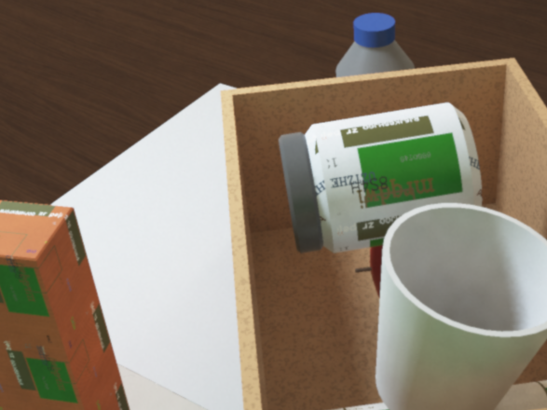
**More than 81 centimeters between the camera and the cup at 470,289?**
no

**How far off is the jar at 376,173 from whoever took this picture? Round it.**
46 centimeters

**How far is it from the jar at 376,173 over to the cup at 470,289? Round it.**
8 centimeters

